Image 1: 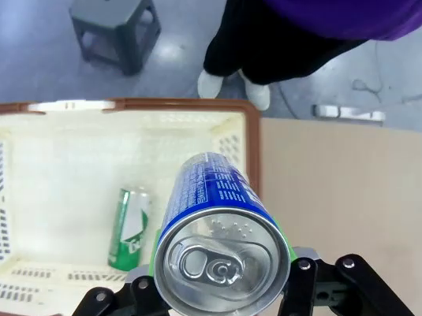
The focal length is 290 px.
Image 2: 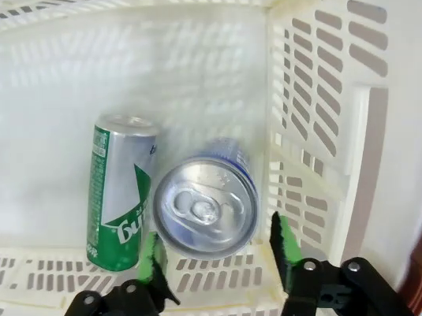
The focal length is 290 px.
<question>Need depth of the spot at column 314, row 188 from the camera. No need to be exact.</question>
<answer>Roughly 18 cm.</answer>
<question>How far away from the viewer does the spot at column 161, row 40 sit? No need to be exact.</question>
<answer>About 23 cm from the camera.</answer>
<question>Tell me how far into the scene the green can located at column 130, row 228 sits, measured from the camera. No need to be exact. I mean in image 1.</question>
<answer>41 cm, roughly.</answer>
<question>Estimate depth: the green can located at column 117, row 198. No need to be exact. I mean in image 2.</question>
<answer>Maybe 21 cm.</answer>
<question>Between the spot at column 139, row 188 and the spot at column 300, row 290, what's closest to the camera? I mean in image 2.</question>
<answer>The spot at column 300, row 290, I think.</answer>
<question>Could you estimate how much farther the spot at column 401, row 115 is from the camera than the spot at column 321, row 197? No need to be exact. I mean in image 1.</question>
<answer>My estimate is 103 cm.</answer>
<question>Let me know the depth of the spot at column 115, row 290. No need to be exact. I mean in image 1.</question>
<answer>Somewhere near 36 cm.</answer>
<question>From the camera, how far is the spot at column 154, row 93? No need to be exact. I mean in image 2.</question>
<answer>24 cm or so.</answer>
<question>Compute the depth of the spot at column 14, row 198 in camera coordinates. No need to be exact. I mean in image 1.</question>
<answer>I'd say 42 cm.</answer>
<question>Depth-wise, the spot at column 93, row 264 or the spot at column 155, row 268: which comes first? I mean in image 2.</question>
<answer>The spot at column 155, row 268 is closest.</answer>
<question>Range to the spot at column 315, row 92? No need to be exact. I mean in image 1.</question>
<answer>Around 144 cm.</answer>
